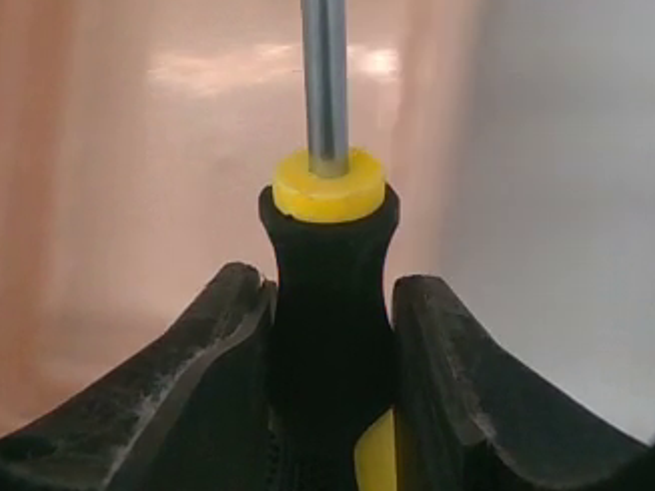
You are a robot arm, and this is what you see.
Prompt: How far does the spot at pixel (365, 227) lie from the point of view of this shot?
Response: 124 millimeters

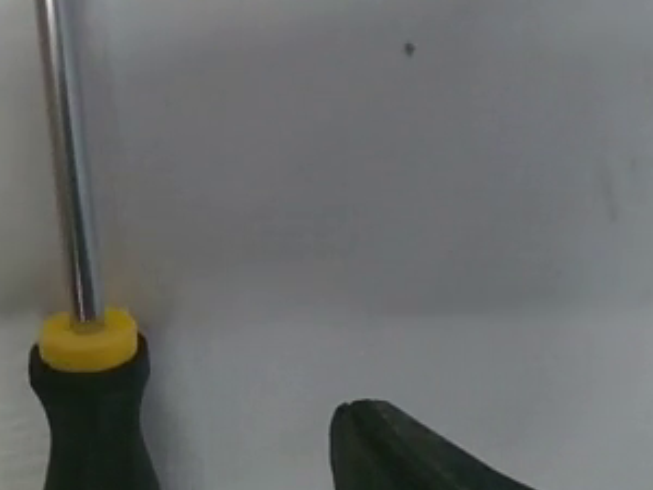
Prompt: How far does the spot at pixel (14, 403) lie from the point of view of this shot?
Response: 167 millimeters

